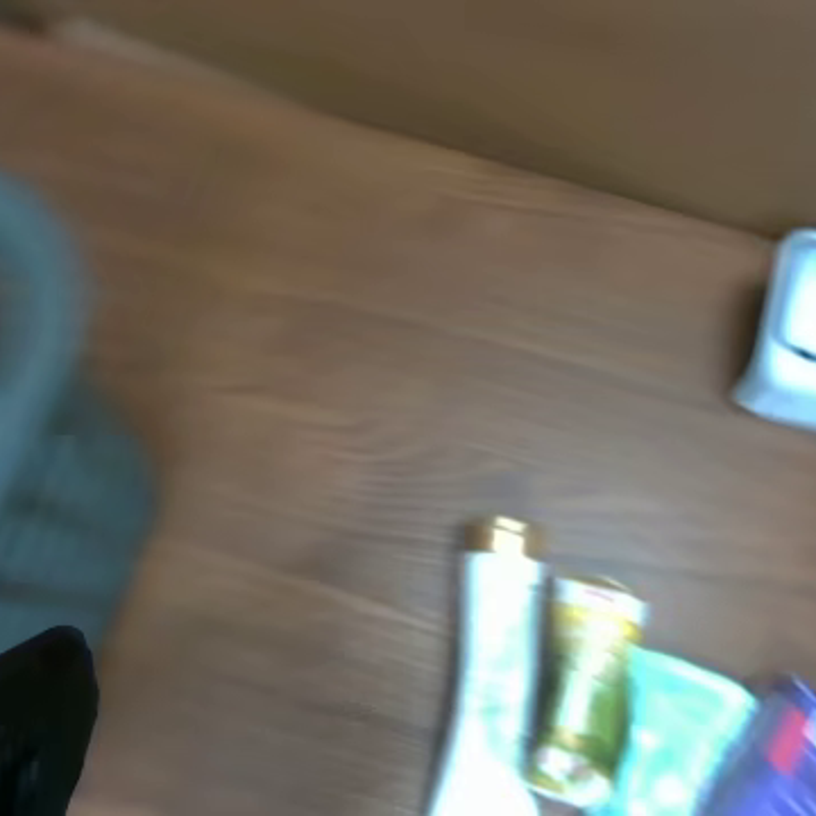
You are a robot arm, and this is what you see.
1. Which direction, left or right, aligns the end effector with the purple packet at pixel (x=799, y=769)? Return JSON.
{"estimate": "right"}
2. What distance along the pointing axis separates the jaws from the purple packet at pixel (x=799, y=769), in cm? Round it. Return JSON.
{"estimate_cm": 23}
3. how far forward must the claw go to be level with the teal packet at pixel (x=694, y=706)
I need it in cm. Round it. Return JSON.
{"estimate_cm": 28}
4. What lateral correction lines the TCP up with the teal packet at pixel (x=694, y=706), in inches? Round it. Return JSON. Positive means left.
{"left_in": -6}
